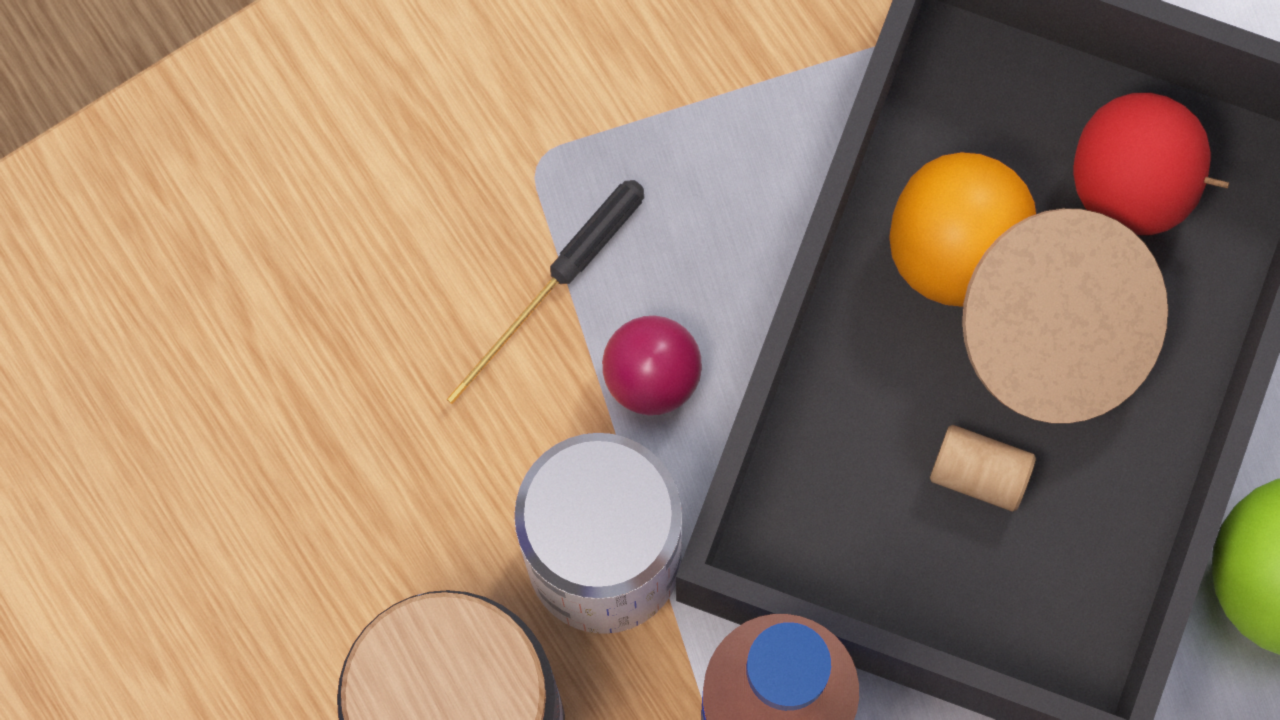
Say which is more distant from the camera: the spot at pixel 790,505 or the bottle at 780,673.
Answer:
the spot at pixel 790,505
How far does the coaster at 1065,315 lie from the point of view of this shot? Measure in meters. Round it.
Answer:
1.4 meters
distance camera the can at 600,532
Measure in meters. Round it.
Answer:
1.3 meters
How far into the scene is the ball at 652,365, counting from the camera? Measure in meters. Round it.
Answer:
1.4 meters
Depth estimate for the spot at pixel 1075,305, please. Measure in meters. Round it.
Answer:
1.4 meters
